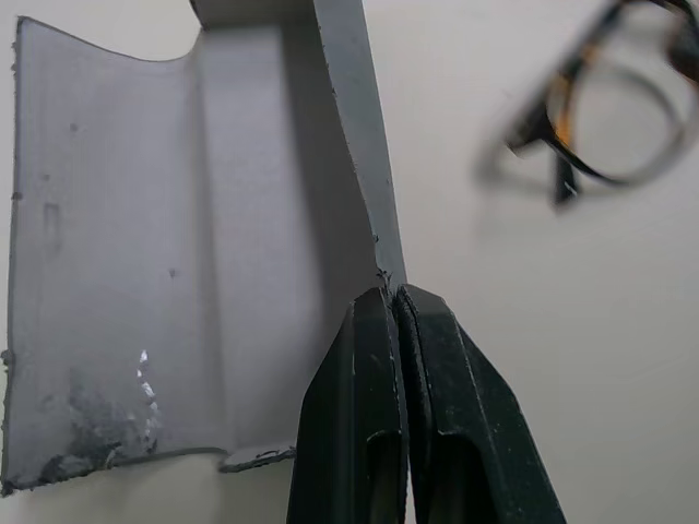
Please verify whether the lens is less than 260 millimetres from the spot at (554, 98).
Yes
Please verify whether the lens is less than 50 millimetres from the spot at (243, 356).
No
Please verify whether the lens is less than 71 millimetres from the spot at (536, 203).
No
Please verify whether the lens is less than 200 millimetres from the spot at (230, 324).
Yes
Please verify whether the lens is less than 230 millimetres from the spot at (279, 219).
Yes
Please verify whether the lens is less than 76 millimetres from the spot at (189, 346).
No
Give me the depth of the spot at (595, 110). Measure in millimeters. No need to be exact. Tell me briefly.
Somewhere near 132 millimetres.
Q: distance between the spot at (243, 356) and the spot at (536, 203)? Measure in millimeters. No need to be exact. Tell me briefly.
Looks like 97 millimetres.
